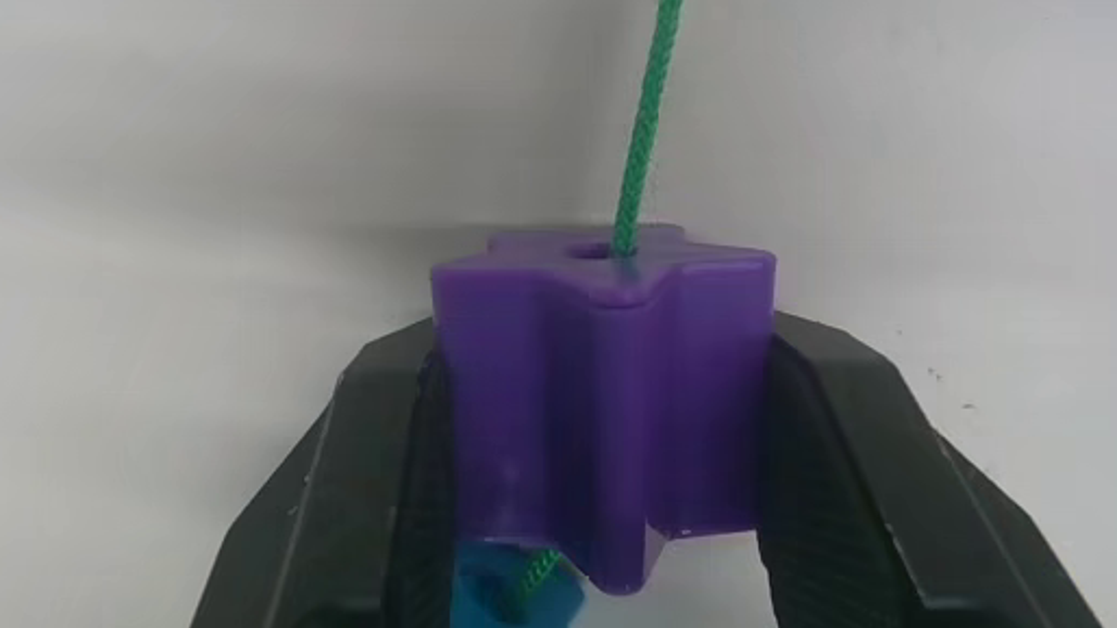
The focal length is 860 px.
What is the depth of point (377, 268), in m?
0.109
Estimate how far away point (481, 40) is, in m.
0.101
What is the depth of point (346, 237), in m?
0.109
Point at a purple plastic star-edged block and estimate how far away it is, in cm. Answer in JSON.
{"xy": [603, 372], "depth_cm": 7.5}
